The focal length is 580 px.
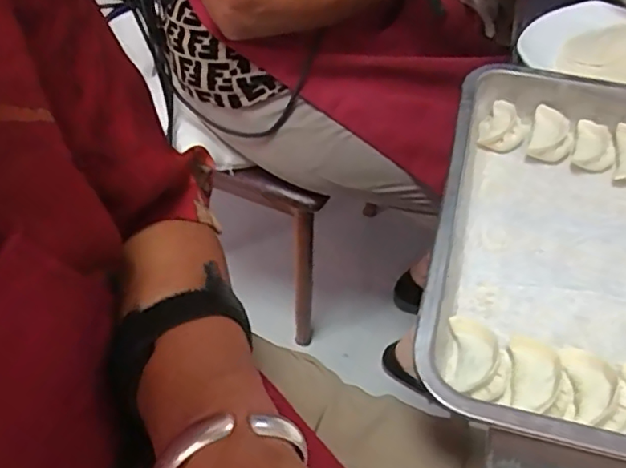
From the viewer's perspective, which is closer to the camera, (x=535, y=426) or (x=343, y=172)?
(x=535, y=426)

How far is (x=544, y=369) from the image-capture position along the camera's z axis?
36.7 cm

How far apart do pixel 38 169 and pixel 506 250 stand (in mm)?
354

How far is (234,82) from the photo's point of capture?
0.636 m

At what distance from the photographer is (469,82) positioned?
513 mm

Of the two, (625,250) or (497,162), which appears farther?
(497,162)

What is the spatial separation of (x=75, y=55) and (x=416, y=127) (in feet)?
1.613

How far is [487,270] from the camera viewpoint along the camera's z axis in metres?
0.440

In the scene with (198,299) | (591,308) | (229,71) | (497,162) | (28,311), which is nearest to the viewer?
(28,311)

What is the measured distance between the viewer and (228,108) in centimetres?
66.5

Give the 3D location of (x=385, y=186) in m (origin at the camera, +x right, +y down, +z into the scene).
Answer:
(0.085, -0.056, 0.676)

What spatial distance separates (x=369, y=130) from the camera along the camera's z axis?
0.656 meters

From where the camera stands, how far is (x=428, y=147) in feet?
2.177

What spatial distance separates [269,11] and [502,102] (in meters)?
0.233

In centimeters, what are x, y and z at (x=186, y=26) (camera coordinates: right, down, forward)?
(-13.9, -22.8, 63.7)

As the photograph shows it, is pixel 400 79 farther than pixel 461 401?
Yes

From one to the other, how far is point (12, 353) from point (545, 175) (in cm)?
44.7

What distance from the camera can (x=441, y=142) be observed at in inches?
26.69

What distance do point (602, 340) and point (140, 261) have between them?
319mm

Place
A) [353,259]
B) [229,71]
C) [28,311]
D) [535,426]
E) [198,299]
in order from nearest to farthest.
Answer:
[28,311], [198,299], [535,426], [229,71], [353,259]

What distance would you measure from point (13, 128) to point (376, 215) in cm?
109.3

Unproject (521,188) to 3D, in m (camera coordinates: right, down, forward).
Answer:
(0.179, -0.039, 0.498)

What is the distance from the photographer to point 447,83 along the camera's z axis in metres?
0.703
